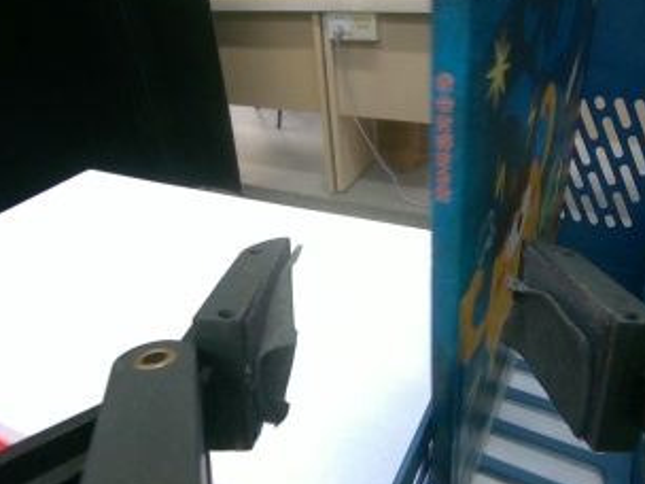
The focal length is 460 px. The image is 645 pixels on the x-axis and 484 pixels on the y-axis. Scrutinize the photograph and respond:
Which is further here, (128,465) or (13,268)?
(13,268)

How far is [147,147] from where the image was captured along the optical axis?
153.4 cm

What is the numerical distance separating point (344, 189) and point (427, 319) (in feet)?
5.209

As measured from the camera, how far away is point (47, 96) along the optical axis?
1236 millimetres

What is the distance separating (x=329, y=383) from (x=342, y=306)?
0.229 feet

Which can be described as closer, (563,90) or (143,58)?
(563,90)

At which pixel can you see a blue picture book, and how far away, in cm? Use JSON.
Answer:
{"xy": [469, 198], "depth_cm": 11.0}

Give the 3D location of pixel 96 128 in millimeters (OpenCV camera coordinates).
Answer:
(-643, -326, 1375)

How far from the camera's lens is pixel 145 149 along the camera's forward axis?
1.532 metres

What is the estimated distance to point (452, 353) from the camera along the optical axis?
13.0 centimetres

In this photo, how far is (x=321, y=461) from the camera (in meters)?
0.243

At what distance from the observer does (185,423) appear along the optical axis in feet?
0.186

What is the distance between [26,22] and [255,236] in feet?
3.642

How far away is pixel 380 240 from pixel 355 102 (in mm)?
1371

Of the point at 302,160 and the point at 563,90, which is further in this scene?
the point at 302,160

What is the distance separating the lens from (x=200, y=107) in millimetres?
1454

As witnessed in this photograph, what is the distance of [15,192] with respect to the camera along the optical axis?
3.946ft

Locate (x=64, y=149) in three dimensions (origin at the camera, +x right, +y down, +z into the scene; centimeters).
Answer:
(-69.0, -24.9, 129.9)
